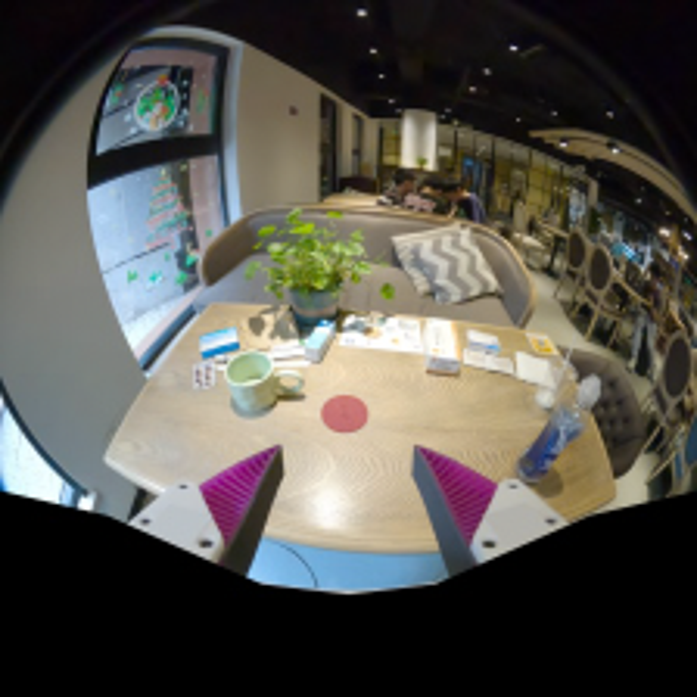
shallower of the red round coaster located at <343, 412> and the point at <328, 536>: point at <328, 536>
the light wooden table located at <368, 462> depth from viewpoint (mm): 435
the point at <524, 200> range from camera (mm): 4600
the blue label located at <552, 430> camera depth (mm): 341
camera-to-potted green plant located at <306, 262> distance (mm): 606
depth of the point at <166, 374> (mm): 565
